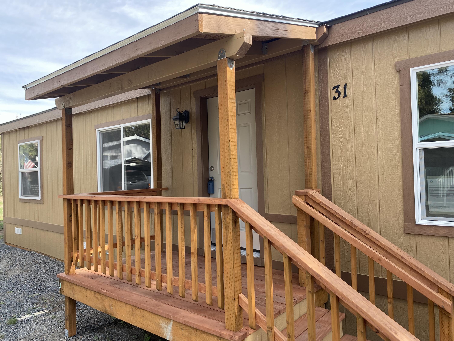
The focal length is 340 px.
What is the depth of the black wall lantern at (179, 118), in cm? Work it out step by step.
Edges: (178, 108), (178, 129)
Real size ≈ 29.3 cm
Size in the image = 129 − 108 = 21 px
Depth = focal length × real size / size in the image = 340 × 29.3 / 21 = 474.4 cm
